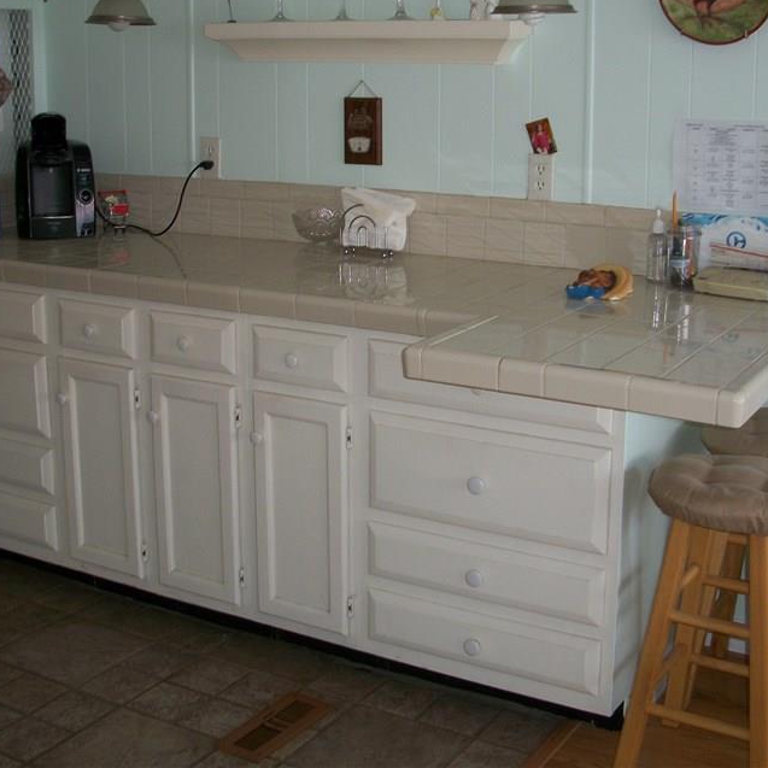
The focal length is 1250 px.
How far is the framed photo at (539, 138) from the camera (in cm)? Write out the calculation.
Edges: (539, 118), (549, 155)
Physical span ≈ 9.9 cm
Span in pixels = √((549 - 539)² + (155 - 118)²) = 38 px
Distance = focal length × physical span / span in pixels = 1250 × 9.9 / 38 = 325.7 cm
